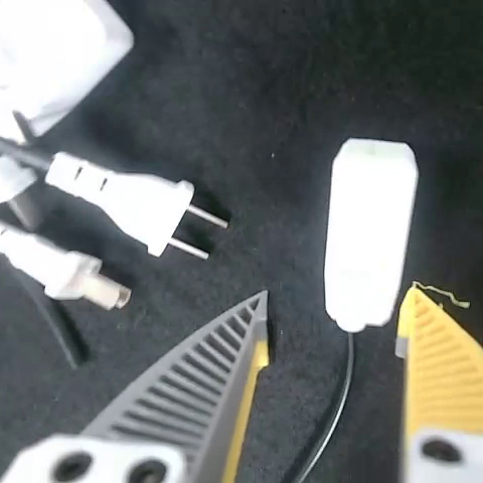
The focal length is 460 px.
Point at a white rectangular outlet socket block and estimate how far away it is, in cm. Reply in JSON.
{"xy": [369, 222], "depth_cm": 12.4}
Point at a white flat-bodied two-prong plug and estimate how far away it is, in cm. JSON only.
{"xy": [127, 201], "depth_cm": 13.4}
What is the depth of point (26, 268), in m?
0.144
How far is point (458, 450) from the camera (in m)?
0.074
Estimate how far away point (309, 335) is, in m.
0.162
